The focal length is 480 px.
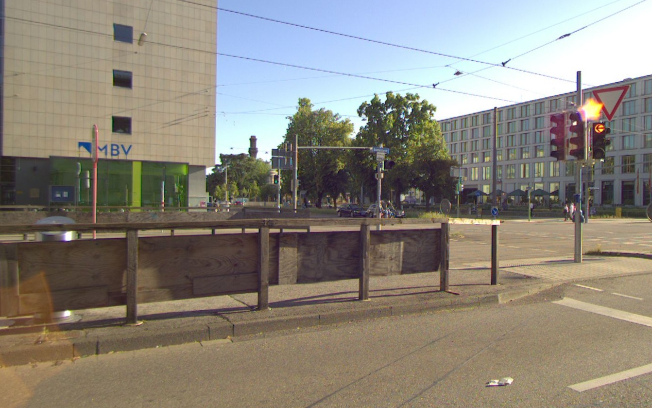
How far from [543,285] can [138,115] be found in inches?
1393

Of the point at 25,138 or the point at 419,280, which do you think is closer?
the point at 419,280

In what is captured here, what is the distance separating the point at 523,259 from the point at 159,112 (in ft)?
109

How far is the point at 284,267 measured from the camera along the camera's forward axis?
602cm

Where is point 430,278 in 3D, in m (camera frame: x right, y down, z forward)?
(1.79, 1.22, 8.08)

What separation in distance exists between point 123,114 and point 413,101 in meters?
41.5

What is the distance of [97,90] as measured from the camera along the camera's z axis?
36.2 meters

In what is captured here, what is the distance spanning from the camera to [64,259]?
5012 mm

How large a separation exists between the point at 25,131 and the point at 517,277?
35.9 meters

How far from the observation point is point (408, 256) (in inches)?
270

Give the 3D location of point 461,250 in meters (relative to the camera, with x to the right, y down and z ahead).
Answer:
(3.87, 1.27, 13.41)

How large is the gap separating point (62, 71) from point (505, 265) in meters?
35.3

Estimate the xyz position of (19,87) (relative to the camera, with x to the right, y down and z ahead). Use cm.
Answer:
(-2080, -766, 3416)

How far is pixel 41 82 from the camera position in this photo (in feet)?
114

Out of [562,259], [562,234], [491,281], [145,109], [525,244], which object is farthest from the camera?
[145,109]

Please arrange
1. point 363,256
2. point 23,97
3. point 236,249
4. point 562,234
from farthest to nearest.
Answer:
point 23,97 > point 562,234 > point 363,256 > point 236,249

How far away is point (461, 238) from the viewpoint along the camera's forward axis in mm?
17375

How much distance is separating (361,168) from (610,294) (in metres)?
64.1

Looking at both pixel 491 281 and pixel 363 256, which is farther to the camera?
pixel 491 281

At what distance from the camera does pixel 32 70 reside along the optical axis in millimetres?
34527

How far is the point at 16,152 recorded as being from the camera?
113 ft

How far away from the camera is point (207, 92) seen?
39.6 metres

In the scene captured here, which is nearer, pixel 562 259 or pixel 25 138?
pixel 562 259
